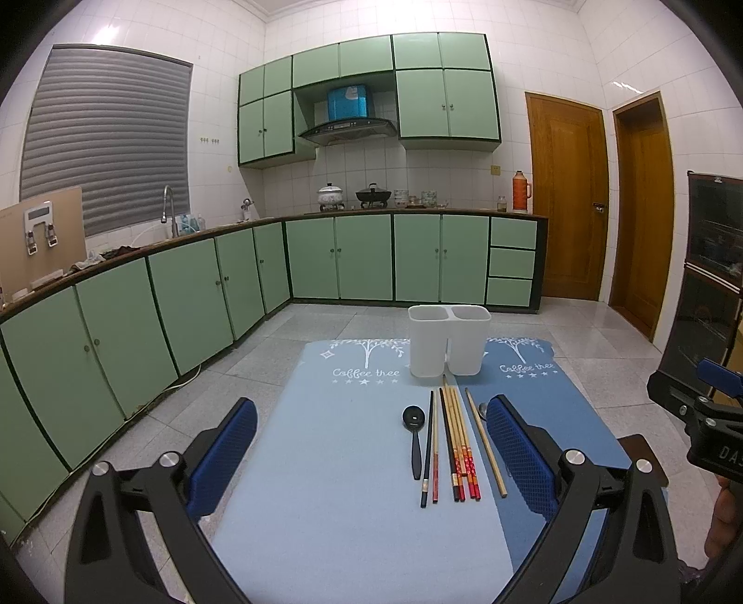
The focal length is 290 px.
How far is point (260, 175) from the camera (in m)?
2.638
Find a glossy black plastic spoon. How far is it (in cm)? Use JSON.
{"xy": [413, 418], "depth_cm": 42.2}
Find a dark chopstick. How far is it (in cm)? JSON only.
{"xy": [424, 494], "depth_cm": 29.5}
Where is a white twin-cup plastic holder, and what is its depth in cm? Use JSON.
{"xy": [447, 334], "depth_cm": 50.1}
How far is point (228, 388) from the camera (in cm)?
134.3
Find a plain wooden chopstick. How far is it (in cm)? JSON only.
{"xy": [493, 464], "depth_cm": 32.4}
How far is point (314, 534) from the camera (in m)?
0.247
